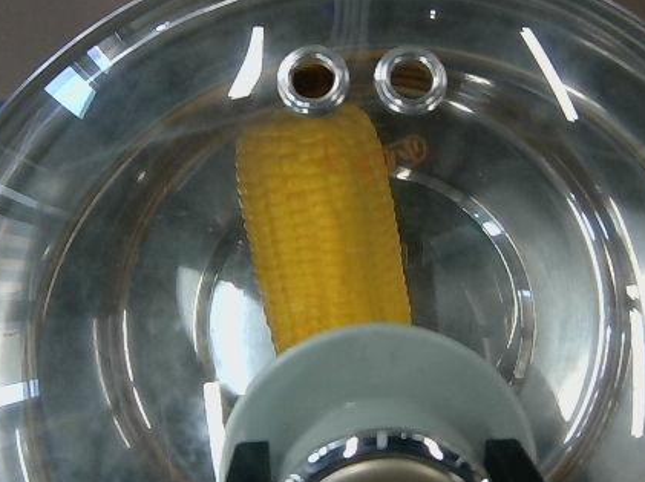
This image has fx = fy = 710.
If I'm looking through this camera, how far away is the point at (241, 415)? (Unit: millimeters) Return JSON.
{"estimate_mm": 151}
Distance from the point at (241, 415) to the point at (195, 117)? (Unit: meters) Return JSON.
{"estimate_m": 0.090}
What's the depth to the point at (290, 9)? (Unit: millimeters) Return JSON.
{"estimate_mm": 182}
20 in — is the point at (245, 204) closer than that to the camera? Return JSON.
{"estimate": true}
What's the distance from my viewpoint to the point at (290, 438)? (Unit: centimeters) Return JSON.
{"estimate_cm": 14.9}
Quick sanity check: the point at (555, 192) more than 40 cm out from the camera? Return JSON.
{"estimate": false}
